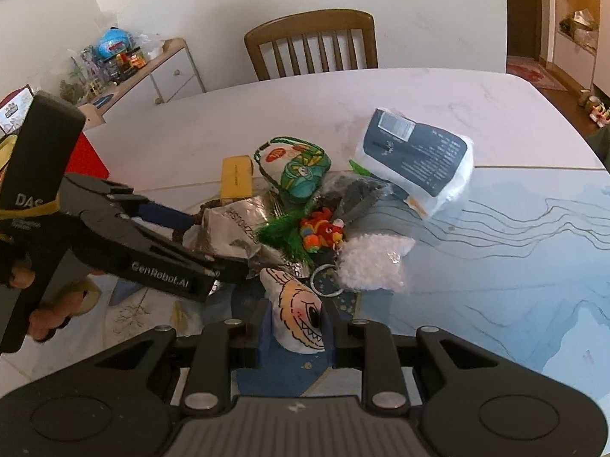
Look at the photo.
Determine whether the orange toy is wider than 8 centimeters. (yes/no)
No

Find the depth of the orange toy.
25.9 centimeters

